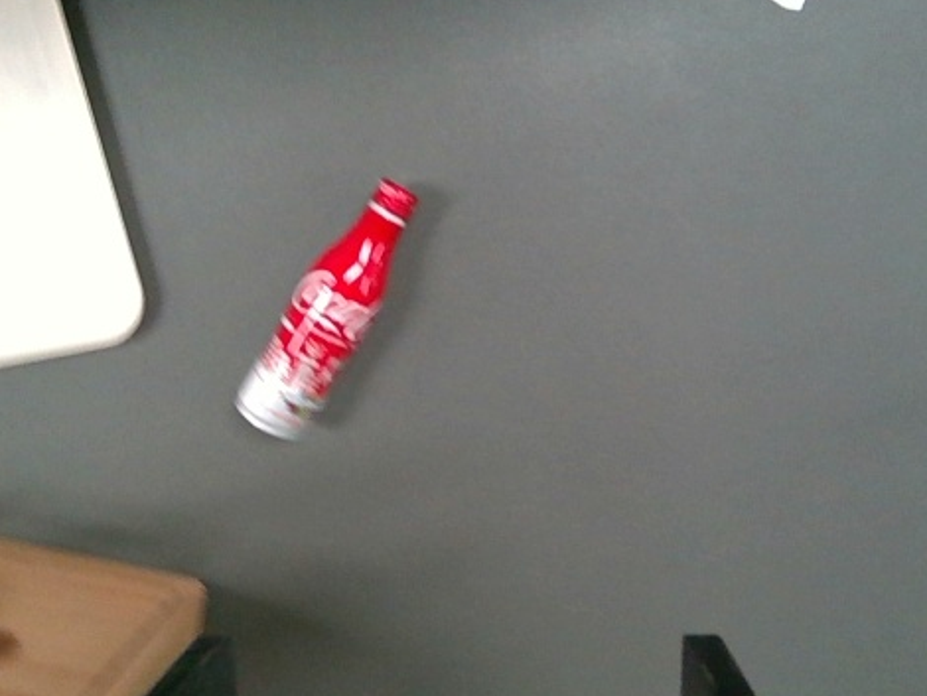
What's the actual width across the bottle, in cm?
Approx. 5.4 centimeters
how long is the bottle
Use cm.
Approx. 18.5 centimeters
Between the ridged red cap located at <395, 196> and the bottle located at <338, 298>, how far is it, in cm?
Approx. 7.6 centimeters
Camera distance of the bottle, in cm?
Approx. 49.2 centimeters
